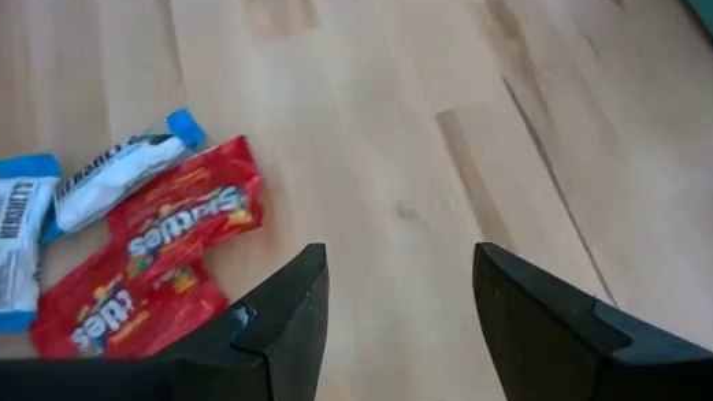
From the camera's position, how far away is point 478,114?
0.24 metres

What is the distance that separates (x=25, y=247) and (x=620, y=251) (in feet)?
0.93

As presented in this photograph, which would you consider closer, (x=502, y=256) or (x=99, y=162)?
(x=502, y=256)

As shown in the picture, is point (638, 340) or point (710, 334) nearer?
point (638, 340)

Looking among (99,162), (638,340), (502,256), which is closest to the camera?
(638,340)

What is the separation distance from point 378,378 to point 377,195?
8.7 cm

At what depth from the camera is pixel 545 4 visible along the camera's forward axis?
0.26 metres

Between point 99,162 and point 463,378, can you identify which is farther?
point 99,162

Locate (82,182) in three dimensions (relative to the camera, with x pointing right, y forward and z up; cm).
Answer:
(-13.4, 22.1, 0.9)

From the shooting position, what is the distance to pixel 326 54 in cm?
26.0

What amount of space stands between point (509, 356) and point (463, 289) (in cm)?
12.4

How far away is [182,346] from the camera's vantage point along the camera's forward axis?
0.202 feet

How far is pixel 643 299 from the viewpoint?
7.83 inches

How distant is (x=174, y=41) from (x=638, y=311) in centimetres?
29.1

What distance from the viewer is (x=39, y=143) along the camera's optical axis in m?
0.26

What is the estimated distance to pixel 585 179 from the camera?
220 mm

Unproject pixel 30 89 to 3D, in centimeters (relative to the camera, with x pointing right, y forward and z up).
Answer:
(-19.6, 27.2, 6.7)

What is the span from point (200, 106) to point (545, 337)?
0.762 feet

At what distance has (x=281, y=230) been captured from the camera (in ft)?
0.74

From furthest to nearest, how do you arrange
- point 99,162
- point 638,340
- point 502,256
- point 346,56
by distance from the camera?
point 346,56 → point 99,162 → point 502,256 → point 638,340

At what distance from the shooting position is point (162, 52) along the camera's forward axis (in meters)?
0.27

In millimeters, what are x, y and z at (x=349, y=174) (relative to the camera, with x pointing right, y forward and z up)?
(-3, 233, 14)

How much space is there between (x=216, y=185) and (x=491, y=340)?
165 mm
